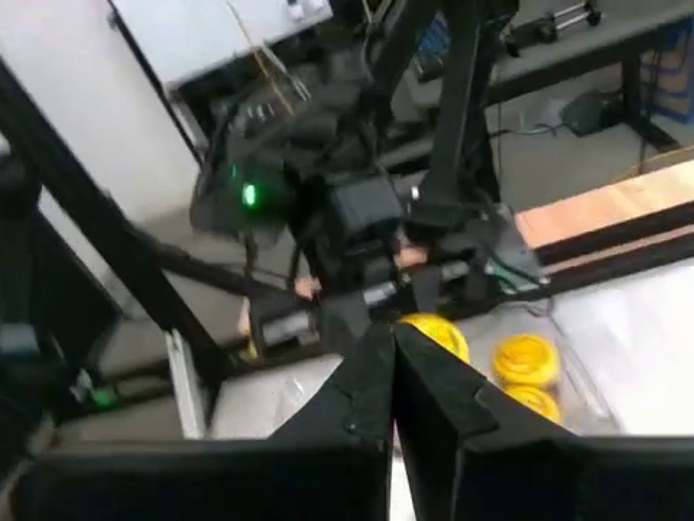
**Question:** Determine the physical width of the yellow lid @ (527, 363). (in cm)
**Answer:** Close to 4.8 cm.

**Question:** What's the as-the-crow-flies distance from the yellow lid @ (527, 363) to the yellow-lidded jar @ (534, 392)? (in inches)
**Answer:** approx 1.0 in

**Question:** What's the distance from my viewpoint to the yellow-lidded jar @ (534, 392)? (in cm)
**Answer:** Around 35.6 cm.

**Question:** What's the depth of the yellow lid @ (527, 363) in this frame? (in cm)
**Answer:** 37.2 cm or so.

